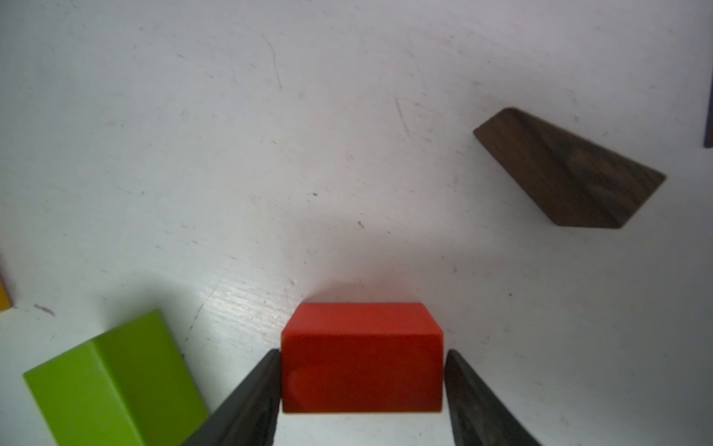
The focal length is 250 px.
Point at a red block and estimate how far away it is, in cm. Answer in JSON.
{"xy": [362, 354], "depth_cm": 8.8}
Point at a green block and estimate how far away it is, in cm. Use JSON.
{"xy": [115, 392], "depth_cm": 9.4}
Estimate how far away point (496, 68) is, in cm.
11.9
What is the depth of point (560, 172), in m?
0.096
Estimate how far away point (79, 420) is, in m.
0.093
